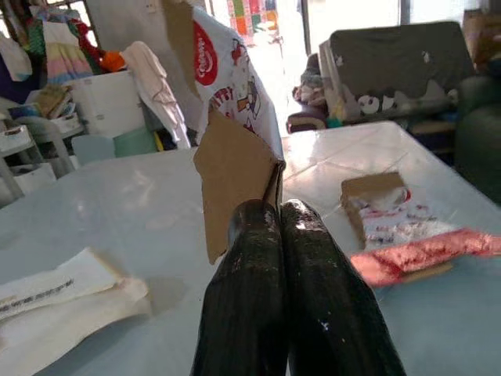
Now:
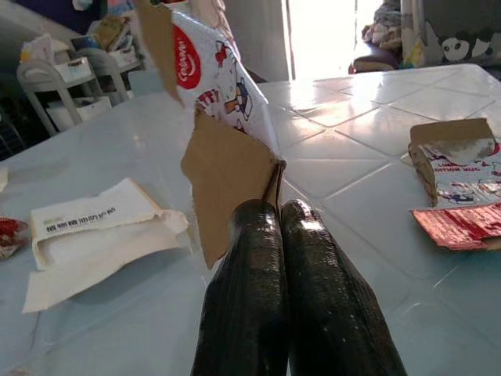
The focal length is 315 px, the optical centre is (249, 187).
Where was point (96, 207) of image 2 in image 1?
[53, 281]
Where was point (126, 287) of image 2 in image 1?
[91, 360]
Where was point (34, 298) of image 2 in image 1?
out of view
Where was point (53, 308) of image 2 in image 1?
out of view
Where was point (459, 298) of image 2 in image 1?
hidden
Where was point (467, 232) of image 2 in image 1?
[388, 270]
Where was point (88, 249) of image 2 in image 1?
[47, 327]
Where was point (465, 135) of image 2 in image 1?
[382, 186]
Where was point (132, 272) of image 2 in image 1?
[97, 343]
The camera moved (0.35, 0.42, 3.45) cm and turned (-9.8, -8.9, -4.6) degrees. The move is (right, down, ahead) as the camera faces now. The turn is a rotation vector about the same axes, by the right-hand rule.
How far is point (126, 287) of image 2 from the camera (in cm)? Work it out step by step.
Match in image 1: (91, 360)
Lens distortion: small
Without the rotation = (91, 360) rotated by (9.8, 8.9, 4.6) degrees = (147, 278)
Disparity in x = 147 − 126 = 21 px
Pixels from centre = 147 − 249 = -102 px
Depth = (focal length × move right − pixels from centre × move ahead) / disparity = (315 × 0.35 − (-102) × 3.45) / 21 = (110.25 − (-351.9)) / 21 = 462.15 / 21 = 22.0 cm
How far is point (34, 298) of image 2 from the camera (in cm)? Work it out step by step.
Match in image 1: out of view, so can't triangulate
Depth by eye ≈ 21.4 cm
